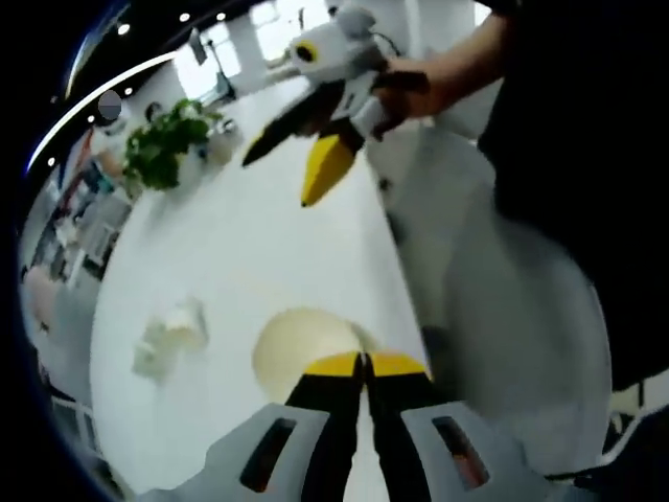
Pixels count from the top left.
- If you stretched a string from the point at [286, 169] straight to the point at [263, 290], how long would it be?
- 0.304 m
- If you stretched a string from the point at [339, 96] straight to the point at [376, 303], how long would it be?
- 0.253 m
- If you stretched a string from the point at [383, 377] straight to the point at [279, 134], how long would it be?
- 0.247 m
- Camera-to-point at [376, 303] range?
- 0.282 m
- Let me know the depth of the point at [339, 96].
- 0.194 m
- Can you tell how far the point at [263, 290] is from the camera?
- 0.318 m
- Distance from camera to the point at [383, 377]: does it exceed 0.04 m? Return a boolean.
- True
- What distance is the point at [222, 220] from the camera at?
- 0.430 m
